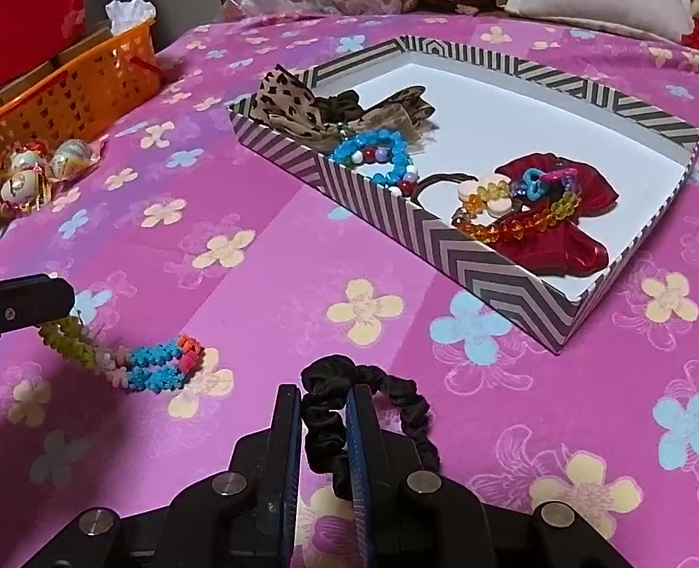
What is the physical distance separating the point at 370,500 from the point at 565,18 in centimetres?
92.5

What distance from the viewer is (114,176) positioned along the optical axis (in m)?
0.395

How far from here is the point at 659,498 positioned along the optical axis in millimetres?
123

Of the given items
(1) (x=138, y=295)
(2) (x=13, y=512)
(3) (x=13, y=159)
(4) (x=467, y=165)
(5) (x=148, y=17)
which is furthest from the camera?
(5) (x=148, y=17)

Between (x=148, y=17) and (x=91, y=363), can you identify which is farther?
(x=148, y=17)

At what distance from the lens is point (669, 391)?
5.99 inches

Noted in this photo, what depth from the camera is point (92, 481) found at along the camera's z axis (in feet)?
0.543

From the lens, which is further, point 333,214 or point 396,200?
point 333,214

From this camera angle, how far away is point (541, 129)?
308 mm

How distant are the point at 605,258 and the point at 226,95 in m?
0.463

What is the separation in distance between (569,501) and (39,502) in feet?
0.795

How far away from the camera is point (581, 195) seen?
8.96 inches

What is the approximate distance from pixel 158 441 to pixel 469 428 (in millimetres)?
139

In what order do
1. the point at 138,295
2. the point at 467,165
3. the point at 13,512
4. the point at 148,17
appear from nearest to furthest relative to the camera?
the point at 13,512 < the point at 138,295 < the point at 467,165 < the point at 148,17

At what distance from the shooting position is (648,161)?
262 mm

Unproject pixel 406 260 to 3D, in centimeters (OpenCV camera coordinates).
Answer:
(3.1, -1.3, 23.6)

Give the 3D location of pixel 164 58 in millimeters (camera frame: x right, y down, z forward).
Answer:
(-324, -410, 656)

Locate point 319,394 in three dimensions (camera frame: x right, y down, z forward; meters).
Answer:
(-0.009, 0.034, 0.130)

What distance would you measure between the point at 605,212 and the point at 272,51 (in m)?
0.556

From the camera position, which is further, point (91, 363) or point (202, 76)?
point (202, 76)

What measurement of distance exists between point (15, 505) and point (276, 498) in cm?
19.6

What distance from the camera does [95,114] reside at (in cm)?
50.3

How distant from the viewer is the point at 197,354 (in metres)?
0.208
